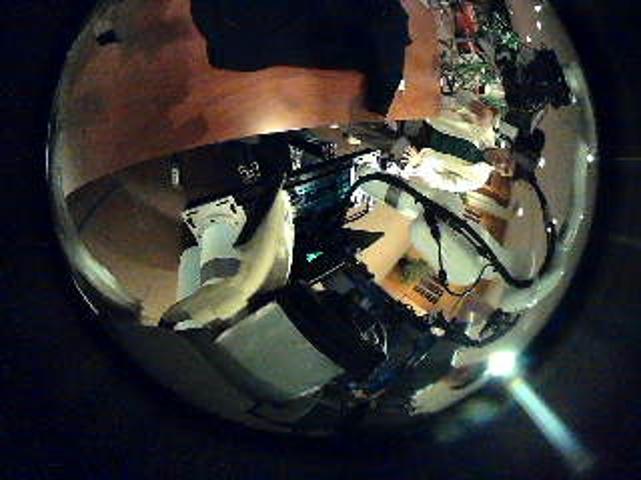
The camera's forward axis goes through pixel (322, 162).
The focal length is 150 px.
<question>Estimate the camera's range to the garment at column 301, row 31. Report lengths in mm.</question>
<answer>214 mm</answer>
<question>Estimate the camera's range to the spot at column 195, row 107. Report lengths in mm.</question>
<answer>181 mm</answer>
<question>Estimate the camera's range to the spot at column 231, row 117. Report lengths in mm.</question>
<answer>218 mm</answer>
